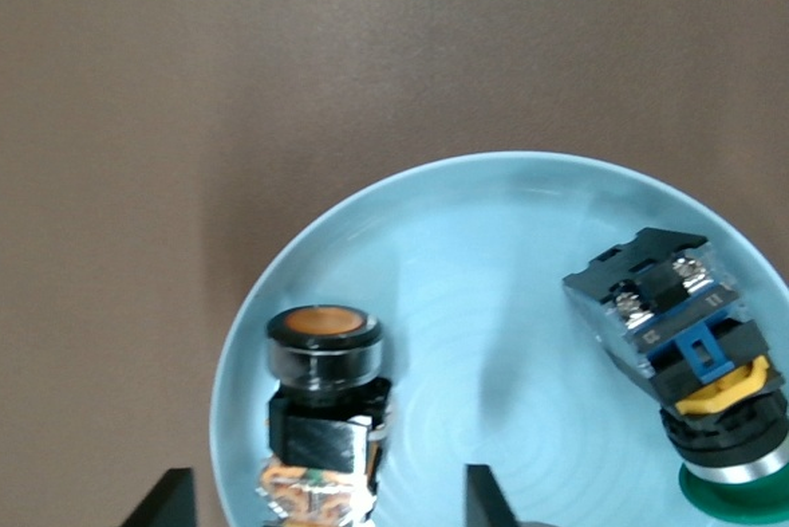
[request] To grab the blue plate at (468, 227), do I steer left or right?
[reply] right
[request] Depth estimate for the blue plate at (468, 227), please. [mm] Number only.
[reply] 160
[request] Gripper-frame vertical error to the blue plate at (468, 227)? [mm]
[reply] up 80
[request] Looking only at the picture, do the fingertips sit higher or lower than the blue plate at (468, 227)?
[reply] lower
